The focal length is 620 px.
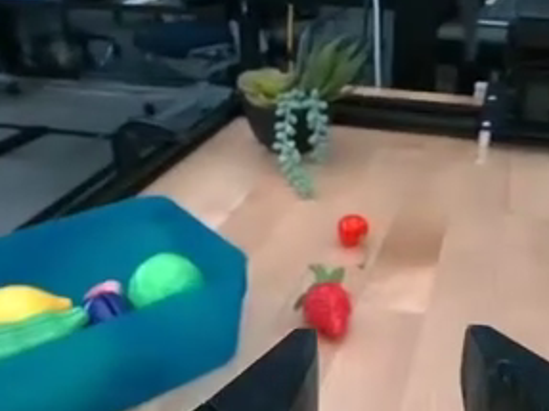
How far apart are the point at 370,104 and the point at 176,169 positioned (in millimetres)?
270

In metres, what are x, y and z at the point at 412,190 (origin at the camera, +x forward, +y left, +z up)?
(0.587, -0.132, 0.014)

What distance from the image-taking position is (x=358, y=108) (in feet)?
2.524

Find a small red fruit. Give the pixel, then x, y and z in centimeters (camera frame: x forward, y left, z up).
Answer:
(352, 230), at (48.8, -6.3, -2.0)

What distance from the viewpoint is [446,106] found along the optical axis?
2.474 ft

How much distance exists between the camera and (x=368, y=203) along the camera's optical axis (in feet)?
1.851

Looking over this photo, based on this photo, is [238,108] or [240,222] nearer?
[240,222]

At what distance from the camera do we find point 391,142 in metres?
0.700

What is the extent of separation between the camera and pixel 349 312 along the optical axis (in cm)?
39.4

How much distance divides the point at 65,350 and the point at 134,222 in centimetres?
14.5

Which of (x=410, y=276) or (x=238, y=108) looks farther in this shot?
(x=238, y=108)

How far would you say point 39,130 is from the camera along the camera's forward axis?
3193mm

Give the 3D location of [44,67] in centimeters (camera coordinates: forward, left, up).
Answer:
(377.0, 132.2, 79.2)

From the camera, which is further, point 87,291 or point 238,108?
point 238,108

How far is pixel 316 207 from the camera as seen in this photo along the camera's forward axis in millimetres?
560

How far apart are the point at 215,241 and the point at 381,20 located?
2.419 ft

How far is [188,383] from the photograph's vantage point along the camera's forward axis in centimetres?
36.1

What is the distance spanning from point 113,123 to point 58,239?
3.001 metres
